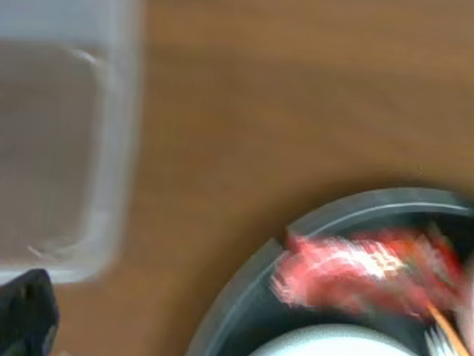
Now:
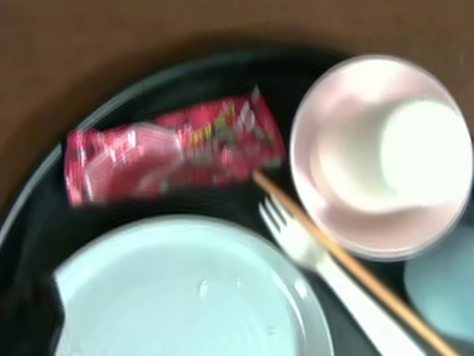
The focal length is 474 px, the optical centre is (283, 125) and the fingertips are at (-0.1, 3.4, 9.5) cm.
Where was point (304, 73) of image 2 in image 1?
out of view
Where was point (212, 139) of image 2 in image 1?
[403, 271]
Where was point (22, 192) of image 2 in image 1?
[251, 282]
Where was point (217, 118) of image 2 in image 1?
[408, 253]
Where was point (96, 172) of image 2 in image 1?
[308, 278]
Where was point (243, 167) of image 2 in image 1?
[428, 303]
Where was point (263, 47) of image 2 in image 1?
[444, 193]
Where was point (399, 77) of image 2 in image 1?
out of view
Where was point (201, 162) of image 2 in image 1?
[391, 288]
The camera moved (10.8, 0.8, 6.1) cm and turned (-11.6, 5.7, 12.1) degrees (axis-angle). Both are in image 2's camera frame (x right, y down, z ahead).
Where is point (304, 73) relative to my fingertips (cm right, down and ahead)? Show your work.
In image 1: out of view, so can't triangulate
Depth ≈ 32.4 cm
Right of the camera = (x - centre x) × depth / focal length = (304 - 283) × 32.4 / 474 = 1.4 cm
Down from the camera = (y - centre y) × depth / focal length = (73 - 125) × 32.4 / 474 = -3.6 cm
From the fingertips = (right, down, depth) - fingertips = (1.4, -3.6, 32.4) - (-0.1, 3.4, 9.5) = (1.5, -7.0, 22.9) cm
If I closed now, would that point be between the fingertips? no
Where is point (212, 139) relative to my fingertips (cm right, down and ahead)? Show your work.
In image 1: (403, 271)
Lens distortion: small
Corrected for the turn = (403, 271) rotated by (11.6, -5.7, -12.1) degrees = (367, 148)
Disparity in x = 367 - 212 = 155 px
Pixels from centre = 367 - 283 = 84 px
Depth = (focal length × move right - pixels from centre × move ahead) / disparity = (474 × 10.8 - 84 × 6.1) / 155 = (5119.2 - 512.4) / 155 = 4606.8 / 155 = 29.7 cm
Right of the camera = (x - centre x) × depth / focal length = (212 - 283) × 29.7 / 474 = -4.4 cm
Down from the camera = (y - centre y) × depth / focal length = (139 - 125) × 29.7 / 474 = 0.9 cm
From the fingertips = (right, down, depth) - fingertips = (-4.4, 0.9, 29.7) - (-0.1, 3.4, 9.5) = (-4.3, -2.5, 20.2) cm
If I closed now, would that point be between the fingertips? no
